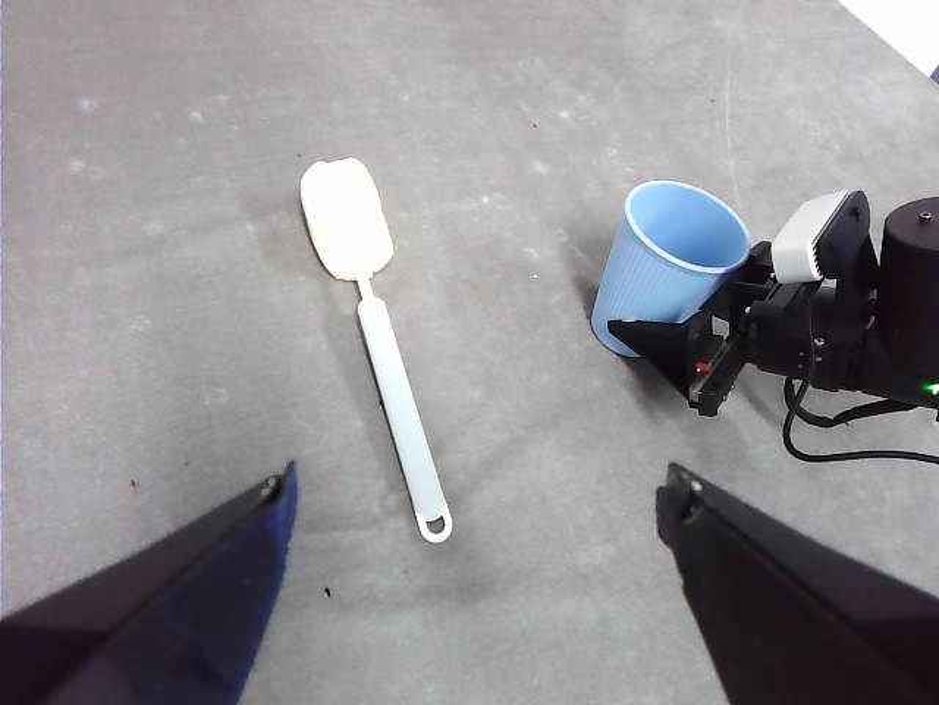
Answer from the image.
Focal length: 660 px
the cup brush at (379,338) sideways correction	66 mm left
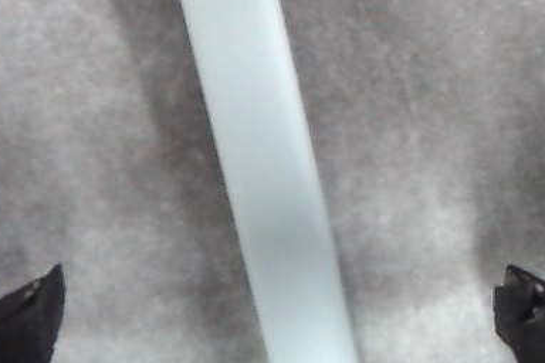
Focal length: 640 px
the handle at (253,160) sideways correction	6 mm left
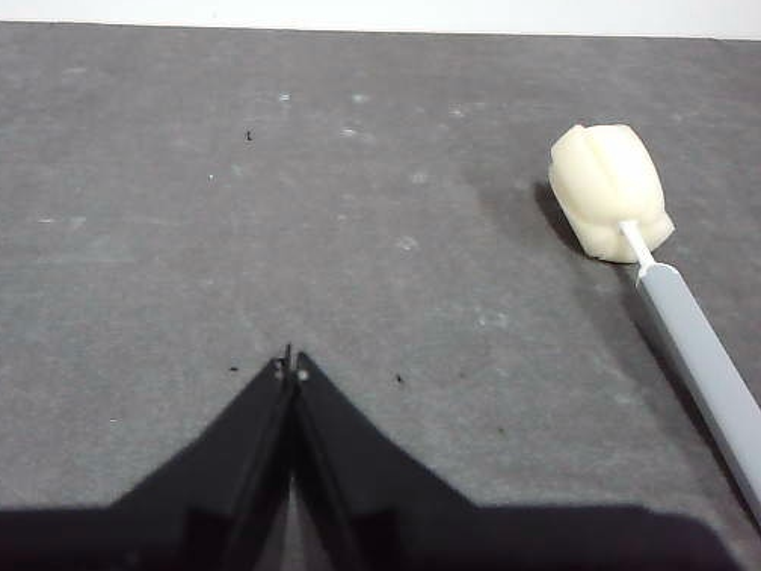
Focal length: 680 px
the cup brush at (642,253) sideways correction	177 mm right
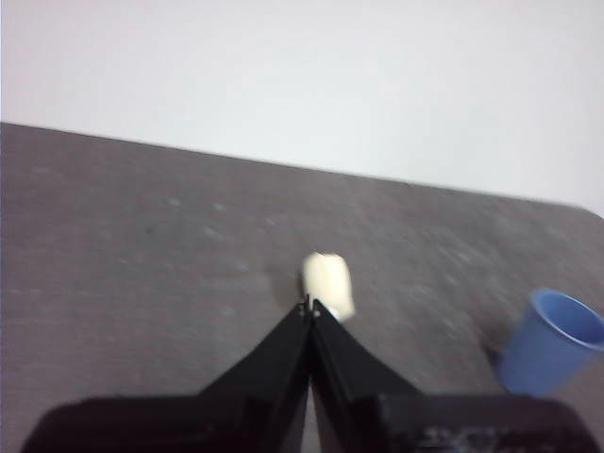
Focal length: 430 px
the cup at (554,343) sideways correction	237 mm right
